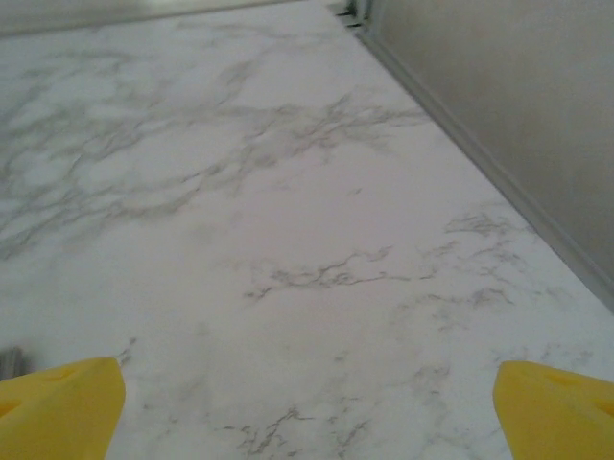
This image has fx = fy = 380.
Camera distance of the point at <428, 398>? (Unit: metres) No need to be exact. ~0.19 m.
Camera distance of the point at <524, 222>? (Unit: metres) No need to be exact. ~0.27 m.
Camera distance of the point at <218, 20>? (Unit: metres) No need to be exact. ~0.40 m.
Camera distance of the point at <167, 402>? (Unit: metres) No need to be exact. ~0.18 m.
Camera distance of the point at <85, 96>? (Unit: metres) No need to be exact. ~0.32 m.
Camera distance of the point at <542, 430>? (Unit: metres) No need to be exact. ~0.08 m.
